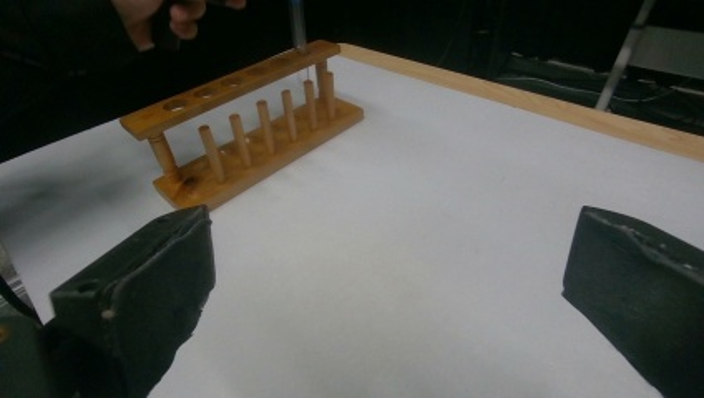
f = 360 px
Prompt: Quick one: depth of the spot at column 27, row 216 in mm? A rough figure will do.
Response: 342

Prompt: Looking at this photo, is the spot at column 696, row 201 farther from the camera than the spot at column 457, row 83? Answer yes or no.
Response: No

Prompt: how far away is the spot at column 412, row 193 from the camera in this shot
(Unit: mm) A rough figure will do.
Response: 344

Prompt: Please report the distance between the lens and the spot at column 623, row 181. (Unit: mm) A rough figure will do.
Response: 343

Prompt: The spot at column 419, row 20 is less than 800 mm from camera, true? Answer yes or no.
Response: No

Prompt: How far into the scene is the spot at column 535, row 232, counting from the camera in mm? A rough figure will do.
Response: 299

